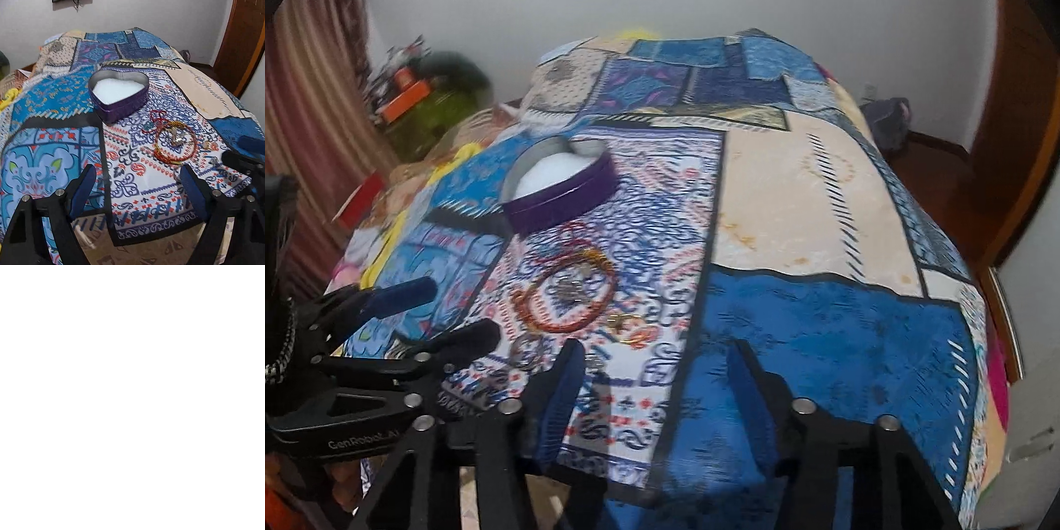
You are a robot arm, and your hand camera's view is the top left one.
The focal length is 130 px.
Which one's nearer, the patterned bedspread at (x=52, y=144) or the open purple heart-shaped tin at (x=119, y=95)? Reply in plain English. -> Between the patterned bedspread at (x=52, y=144) and the open purple heart-shaped tin at (x=119, y=95), the lens is nearest to the patterned bedspread.
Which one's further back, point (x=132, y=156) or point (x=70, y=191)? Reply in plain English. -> Of point (x=132, y=156) and point (x=70, y=191), the one sitting further away is point (x=132, y=156).
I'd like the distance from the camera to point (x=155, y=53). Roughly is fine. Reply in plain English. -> Point (x=155, y=53) sits 575 mm from the camera.
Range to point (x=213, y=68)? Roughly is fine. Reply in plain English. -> The z-distance from the camera to point (x=213, y=68) is 1694 mm.
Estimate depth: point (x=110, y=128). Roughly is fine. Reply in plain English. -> Point (x=110, y=128) lies at roughly 189 mm from the camera.
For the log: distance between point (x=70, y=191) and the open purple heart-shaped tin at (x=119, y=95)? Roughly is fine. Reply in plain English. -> Between point (x=70, y=191) and the open purple heart-shaped tin at (x=119, y=95), the distance is 156 mm.
